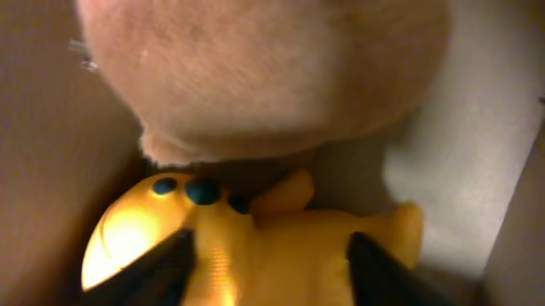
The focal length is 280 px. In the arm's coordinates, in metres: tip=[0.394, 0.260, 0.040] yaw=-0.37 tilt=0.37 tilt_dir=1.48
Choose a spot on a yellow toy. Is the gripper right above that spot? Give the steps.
Yellow toy: at (271, 246)
Going straight down, the gripper lands at: (270, 246)
Error right in the image ≈ -0.001 m
Error up in the image ≈ -0.001 m
Image right, in the arm's axes = (cos(yaw), sin(yaw)) = (cos(-0.37), sin(-0.37)) = (0.932, -0.362)
Image up, in the arm's axes = (-sin(yaw), cos(yaw)) = (0.362, 0.932)
Move = error right × image right + error up × image up = -0.001 × (0.932, -0.362) + (-0.001) × (0.362, 0.932) = (-0.001, -0.001) m
Goal = tip + move = (0.394, 0.260) + (-0.001, -0.001) = (0.393, 0.259) m
Length of the move = √((-0.001)² + (-0.001)²) = 0.001 m
Lined up (within 0.02 m)? 0.001 < 0.02, so yes
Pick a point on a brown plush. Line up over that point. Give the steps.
Brown plush: at (250, 79)
Going straight down, the gripper lands at: (270, 246)
Error right in the image ≈ -0.003 m
Error up in the image ≈ 0.054 m
Image right, in the arm's axes = (cos(yaw), sin(yaw)) = (cos(-0.37), sin(-0.37)) = (0.932, -0.362)
Image up, in the arm's axes = (-sin(yaw), cos(yaw)) = (0.362, 0.932)
Move = error right × image right + error up × image up = -0.003 × (0.932, -0.362) + 0.054 × (0.362, 0.932) = (0.017, 0.051) m
Goal = tip + move = (0.394, 0.260) + (0.017, 0.051) = (0.411, 0.311) m
Length of the move = √(0.017² + 0.051²) = 0.054 m
Already lined up (within 0.02 m)? 0.054 ≥ 0.02, so no
